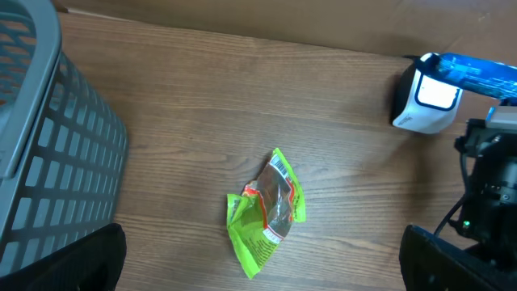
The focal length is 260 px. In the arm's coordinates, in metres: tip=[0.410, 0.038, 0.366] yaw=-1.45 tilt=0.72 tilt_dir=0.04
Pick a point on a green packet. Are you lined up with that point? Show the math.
Green packet: at (266, 208)
Spot straight below the gripper: (243, 222)
Gap right in the image: about 0.036 m
Gap up in the image: about 0.021 m
Image right, in the arm's axes = (cos(yaw), sin(yaw)) = (cos(-1.45), sin(-1.45)) = (0.121, -0.993)
Image up, in the arm's axes = (-sin(yaw), cos(yaw)) = (0.993, 0.121)
Move = gap right * image right + gap up * image up = 0.036 * (0.121, -0.993) + 0.021 * (0.993, 0.121) = (0.025, -0.033) m
New position = tip + move = (0.410, 0.038) + (0.025, -0.033) = (0.435, 0.005) m
Distance to move = sqrt(0.025^2 + (-0.033)^2) = 0.041 m
Lined up (within 0.02 m)? 0.041 >= 0.02, so no
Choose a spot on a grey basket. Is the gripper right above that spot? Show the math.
Grey basket: at (63, 136)
Spot straight below the gripper: (243, 222)
Gap right in the image: about -0.195 m
Gap up in the image: about 0.087 m
Image right, in the arm's axes = (cos(yaw), sin(yaw)) = (cos(-1.45), sin(-1.45)) = (0.121, -0.993)
Image up, in the arm's axes = (-sin(yaw), cos(yaw)) = (0.993, 0.121)
Move = gap right * image right + gap up * image up = -0.195 * (0.121, -0.993) + 0.087 * (0.993, 0.121) = (0.063, 0.204) m
New position = tip + move = (0.410, 0.038) + (0.063, 0.204) = (0.473, 0.242) m
Distance to move = sqrt(0.063^2 + 0.204^2) = 0.214 m
Lined up (within 0.02 m)? 0.214 >= 0.02, so no
